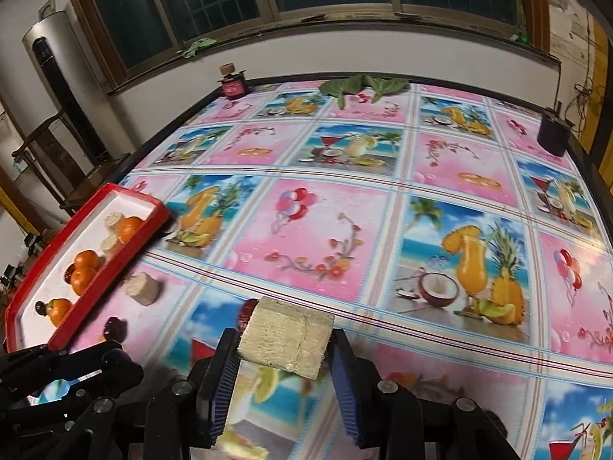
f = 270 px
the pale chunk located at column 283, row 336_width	0.034 m
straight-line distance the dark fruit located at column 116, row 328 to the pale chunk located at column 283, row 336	0.192 m
